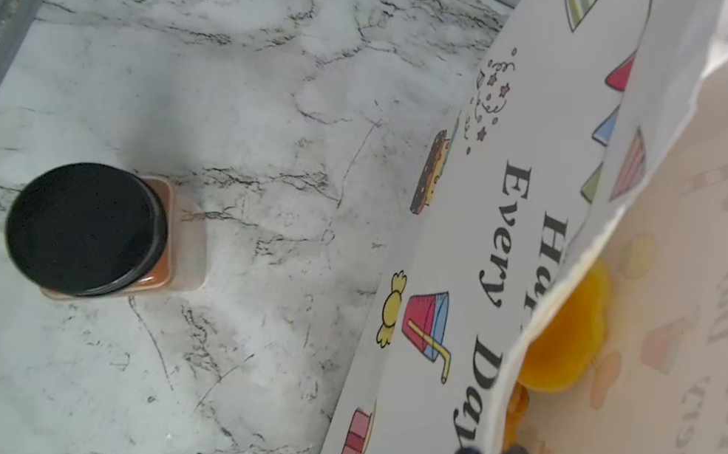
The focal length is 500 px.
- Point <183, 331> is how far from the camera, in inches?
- 11.5 inches
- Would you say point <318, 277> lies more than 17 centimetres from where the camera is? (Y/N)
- Y
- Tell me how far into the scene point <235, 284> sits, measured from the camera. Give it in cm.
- 29.7 centimetres
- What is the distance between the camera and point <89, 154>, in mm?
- 295 millimetres
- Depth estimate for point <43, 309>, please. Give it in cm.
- 28.6 centimetres
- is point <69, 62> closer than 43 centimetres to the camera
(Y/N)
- Y
